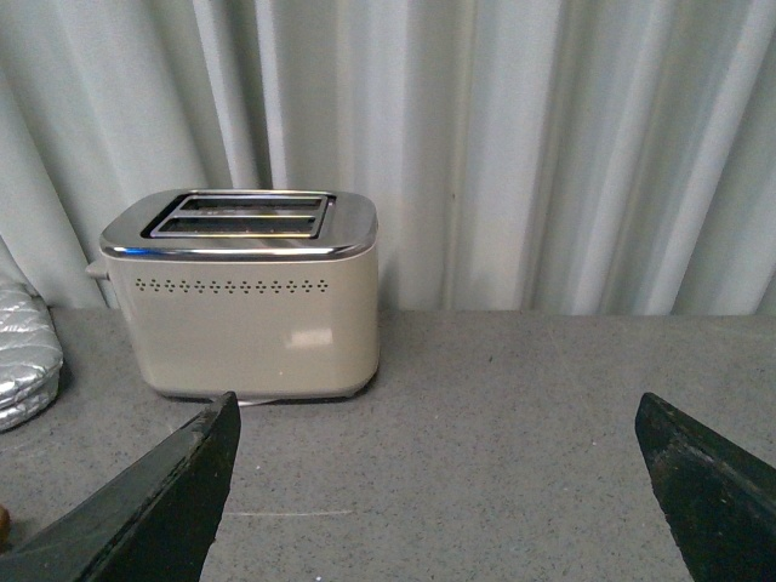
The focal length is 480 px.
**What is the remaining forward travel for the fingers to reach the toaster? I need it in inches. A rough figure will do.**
11

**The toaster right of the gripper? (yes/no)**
No.

